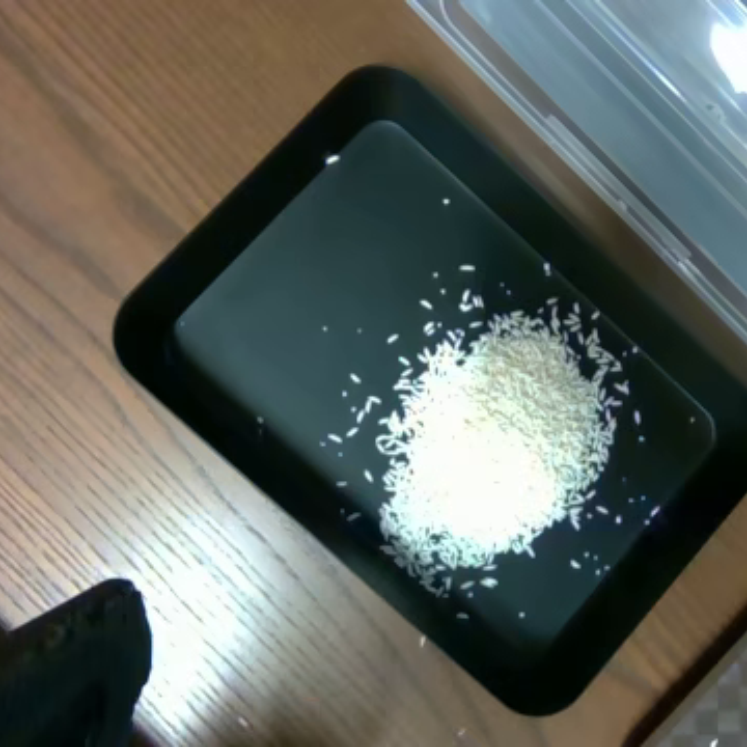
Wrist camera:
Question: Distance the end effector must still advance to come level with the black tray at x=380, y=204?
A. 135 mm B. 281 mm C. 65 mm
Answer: B. 281 mm

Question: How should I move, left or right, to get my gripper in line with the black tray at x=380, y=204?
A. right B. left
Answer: B. left

